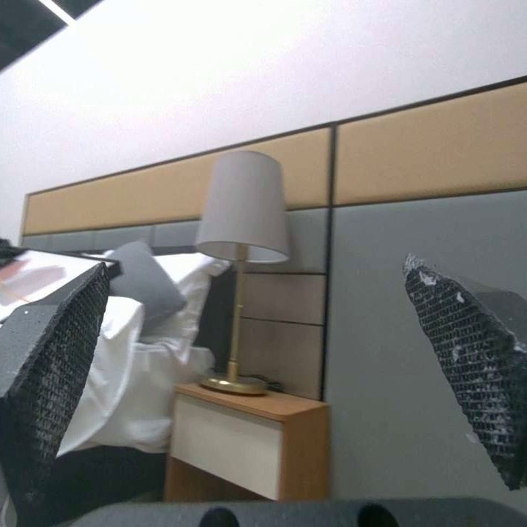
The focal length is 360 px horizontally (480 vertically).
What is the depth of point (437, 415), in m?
0.901
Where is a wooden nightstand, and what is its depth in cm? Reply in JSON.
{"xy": [241, 447], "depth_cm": 88.0}
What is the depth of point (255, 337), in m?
1.238
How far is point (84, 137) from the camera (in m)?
2.087
